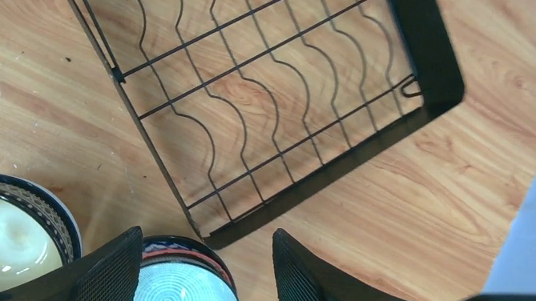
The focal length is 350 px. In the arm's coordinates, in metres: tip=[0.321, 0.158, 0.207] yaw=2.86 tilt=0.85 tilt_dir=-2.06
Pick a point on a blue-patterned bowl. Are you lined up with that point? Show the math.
Blue-patterned bowl: pixel (7, 187)
Spot straight below the gripper: (169, 202)
Offset right in the picture: about -0.110 m
Offset up in the picture: about 0.018 m
Picture right, in the arm's axes = (cos(yaw), sin(yaw)) = (cos(2.86), sin(2.86)) = (-0.961, 0.278)
Picture up, in the arm's axes = (-sin(yaw), cos(yaw)) = (-0.278, -0.961)
Move = offset right * picture right + offset up * picture up = -0.110 * (-0.961, 0.278) + 0.018 * (-0.278, -0.961) = (0.101, -0.048) m
Goal = tip + move = (0.321, 0.158) + (0.101, -0.048) = (0.422, 0.110) m
Distance to move = sqrt(0.101^2 + (-0.048)^2) = 0.112 m
Lined up (within 0.02 m)? 0.112 >= 0.02, so no
